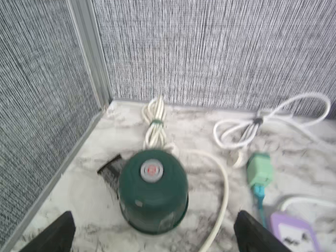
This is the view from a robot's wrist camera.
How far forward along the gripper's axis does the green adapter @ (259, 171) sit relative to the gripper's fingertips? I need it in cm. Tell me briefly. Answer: The green adapter @ (259, 171): 13.1 cm.
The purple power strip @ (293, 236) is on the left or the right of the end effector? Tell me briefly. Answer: Right, I think.
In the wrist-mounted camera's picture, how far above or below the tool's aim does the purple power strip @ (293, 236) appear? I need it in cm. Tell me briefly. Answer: 10.7 cm down in the tool frame.
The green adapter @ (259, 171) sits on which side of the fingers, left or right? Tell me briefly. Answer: I'd say right.
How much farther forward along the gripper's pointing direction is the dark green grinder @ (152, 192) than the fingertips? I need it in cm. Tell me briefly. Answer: It's 5.4 cm.
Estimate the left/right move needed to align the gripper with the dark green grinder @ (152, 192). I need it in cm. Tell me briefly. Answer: Roughly 0.2 cm right.
